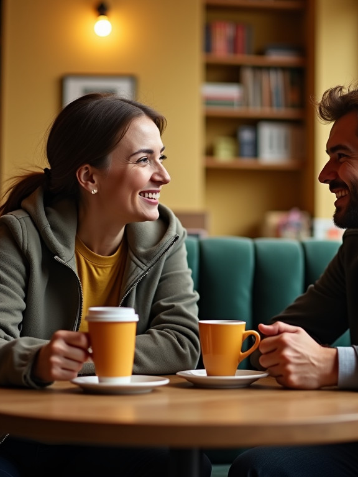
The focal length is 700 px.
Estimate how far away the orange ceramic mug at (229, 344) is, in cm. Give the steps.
Edge pixels: (199, 339), (260, 339)
Physical size ≈ 10.4 cm
Size in pixels = 260 - 199 = 61 px
Depth = focal length * physical size / size in pixels = 700 * 10.4 / 61 = 119.3 cm
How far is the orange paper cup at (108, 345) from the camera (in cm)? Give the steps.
Edge pixels: (111, 306), (111, 383)
Physical size ≈ 11.9 cm
Size in pixels = 383 - 306 = 77 px
Depth = focal length * physical size / size in pixels = 700 * 11.9 / 77 = 108.2 cm
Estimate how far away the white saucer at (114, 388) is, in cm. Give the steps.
Edge pixels: (71, 382), (169, 381)
Physical size ≈ 15.0 cm
Size in pixels = sqrt((169 - 71)^2 + (382 - 381)^2) = 98 px
Depth = focal length * physical size / size in pixels = 700 * 15.0 / 98 = 107.1 cm
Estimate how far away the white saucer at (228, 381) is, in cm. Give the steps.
Edge pixels: (176, 374), (267, 376)
Physical size ≈ 15.3 cm
Size in pixels = sqrt((267 - 176)^2 + (376 - 374)^2) = 91 px
Depth = focal length * physical size / size in pixels = 700 * 15.3 / 91 = 117.7 cm
